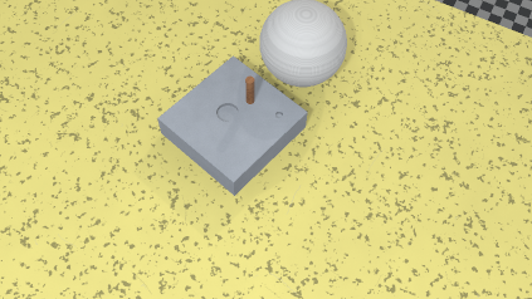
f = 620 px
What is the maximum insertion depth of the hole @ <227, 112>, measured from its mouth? 0.4 cm.
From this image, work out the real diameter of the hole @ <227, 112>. 1.6 cm.
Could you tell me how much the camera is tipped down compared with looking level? 61 degrees.
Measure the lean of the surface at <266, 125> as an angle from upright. 90 degrees.
